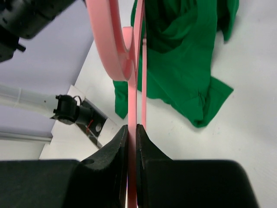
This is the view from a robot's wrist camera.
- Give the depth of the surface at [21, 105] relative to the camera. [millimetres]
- 466 millimetres
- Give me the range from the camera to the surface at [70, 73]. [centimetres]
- 82.5 centimetres
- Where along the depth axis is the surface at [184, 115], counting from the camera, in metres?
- 0.373 metres
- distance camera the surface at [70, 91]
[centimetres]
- 83.7 centimetres
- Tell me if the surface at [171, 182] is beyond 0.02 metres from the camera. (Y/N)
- Y
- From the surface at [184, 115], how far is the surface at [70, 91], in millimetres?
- 645 millimetres
